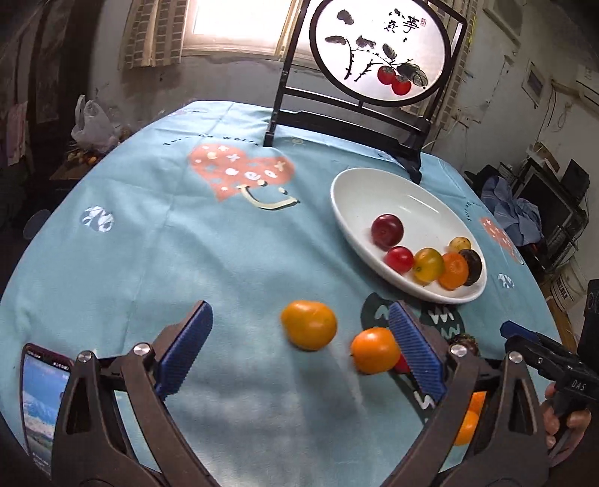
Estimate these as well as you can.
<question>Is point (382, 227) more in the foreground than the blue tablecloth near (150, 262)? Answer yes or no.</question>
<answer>No.</answer>
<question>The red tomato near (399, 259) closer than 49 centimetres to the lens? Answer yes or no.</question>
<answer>Yes.</answer>
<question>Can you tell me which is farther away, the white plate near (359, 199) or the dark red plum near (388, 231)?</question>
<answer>Looks like the white plate.</answer>
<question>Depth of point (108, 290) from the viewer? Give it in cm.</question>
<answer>It's 14.1 centimetres away.</answer>
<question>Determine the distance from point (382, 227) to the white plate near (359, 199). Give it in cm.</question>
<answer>Somewhere around 9.2 centimetres.</answer>
